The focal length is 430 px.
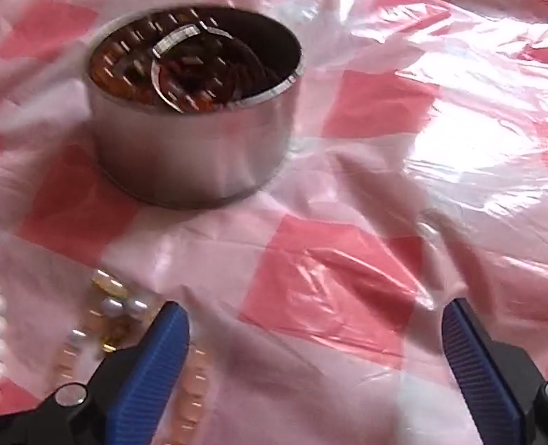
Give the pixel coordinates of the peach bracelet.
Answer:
(173, 417)

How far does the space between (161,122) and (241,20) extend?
0.300ft

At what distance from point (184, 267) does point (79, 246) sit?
0.156 feet

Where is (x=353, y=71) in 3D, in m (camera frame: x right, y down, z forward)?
(0.044, -0.085, 0.231)

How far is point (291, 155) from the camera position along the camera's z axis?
19.8cm

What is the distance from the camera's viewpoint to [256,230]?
6.44 inches

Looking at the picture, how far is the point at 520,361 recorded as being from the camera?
0.267ft

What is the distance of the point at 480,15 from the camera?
0.274m

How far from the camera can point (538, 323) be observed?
13.4 cm

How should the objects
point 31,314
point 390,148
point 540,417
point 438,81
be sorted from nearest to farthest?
point 540,417
point 31,314
point 390,148
point 438,81

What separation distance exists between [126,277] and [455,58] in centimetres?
22.2

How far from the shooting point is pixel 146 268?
0.503ft

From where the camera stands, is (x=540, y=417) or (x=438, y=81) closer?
(x=540, y=417)

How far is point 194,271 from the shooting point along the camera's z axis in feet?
0.499

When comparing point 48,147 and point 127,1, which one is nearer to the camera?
point 48,147

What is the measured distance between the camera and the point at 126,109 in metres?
0.147

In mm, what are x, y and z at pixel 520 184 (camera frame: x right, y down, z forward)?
(108, -16, 167)

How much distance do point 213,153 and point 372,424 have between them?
11.2 centimetres
